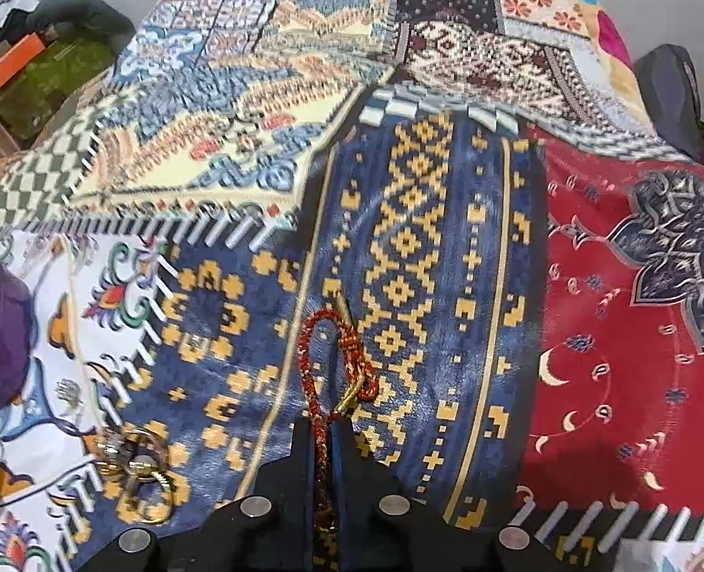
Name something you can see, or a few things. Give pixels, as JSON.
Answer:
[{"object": "red braided bracelet", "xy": [334, 354]}]

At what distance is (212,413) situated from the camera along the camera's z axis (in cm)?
13.0

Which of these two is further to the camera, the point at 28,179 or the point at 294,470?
the point at 28,179

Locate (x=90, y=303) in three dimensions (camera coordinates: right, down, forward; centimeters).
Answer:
(-13.0, 0.5, 16.1)

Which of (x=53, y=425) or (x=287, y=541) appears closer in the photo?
(x=287, y=541)

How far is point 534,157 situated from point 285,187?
0.336 feet

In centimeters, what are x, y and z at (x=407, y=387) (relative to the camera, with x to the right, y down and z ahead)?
(1.9, 3.4, 12.7)

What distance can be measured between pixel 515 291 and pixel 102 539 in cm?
18.1

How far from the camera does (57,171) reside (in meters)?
0.213

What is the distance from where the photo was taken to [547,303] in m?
0.126

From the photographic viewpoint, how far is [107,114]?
0.216m

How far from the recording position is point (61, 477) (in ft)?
0.375

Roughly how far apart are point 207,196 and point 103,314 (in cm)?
7.7

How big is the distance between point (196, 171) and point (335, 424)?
131 millimetres

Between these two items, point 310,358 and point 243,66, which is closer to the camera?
point 310,358

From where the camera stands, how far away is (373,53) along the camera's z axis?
39.0cm

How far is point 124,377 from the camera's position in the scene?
13.9 centimetres

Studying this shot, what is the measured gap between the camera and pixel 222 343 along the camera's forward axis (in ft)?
0.470
